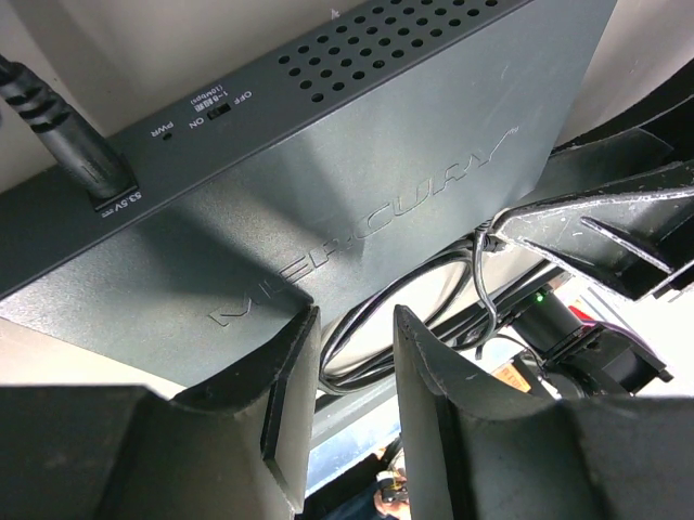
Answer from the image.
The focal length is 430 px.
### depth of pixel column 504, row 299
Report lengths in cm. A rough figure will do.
46 centimetres

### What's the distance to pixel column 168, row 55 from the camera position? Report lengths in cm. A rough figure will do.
8 centimetres

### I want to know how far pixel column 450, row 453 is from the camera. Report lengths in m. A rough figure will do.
0.05 metres

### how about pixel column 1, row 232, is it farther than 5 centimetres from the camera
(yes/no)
Yes

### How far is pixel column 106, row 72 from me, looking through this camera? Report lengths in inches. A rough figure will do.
3 inches

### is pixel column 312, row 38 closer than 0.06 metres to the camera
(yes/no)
No

